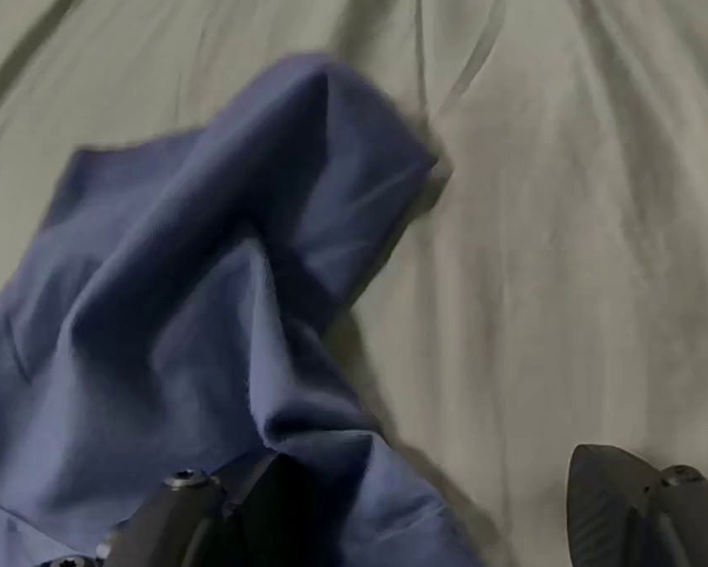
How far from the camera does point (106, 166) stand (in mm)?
183

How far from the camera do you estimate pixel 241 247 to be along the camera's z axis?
14.4 centimetres

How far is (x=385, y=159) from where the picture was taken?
13.7 cm

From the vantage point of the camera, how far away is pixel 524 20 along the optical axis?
0.169 metres

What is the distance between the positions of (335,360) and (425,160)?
2.58 inches

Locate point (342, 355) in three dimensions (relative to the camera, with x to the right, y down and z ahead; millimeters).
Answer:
(-3, 19, 125)

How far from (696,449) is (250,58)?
0.216 metres

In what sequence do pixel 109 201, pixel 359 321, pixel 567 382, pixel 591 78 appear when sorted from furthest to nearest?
1. pixel 109 201
2. pixel 591 78
3. pixel 359 321
4. pixel 567 382

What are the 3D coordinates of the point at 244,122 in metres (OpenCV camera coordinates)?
(-0.034, -0.047, 0.136)

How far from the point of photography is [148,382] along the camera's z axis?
0.138 metres

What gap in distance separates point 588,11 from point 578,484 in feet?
0.613

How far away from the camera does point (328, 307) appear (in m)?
0.130

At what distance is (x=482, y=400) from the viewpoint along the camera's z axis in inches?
4.37

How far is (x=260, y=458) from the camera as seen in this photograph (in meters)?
0.106

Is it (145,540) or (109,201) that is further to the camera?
(109,201)

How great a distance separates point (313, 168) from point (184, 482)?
9.1 cm

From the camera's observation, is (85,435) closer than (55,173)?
Yes

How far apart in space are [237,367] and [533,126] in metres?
0.120

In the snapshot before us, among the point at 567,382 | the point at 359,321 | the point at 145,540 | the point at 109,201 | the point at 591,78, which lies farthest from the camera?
the point at 109,201

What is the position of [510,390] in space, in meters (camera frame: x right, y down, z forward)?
(0.038, 0.027, 0.110)

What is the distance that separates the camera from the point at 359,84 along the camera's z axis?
0.134 metres

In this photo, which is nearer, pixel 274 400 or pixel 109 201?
pixel 274 400

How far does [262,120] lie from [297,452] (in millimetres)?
92
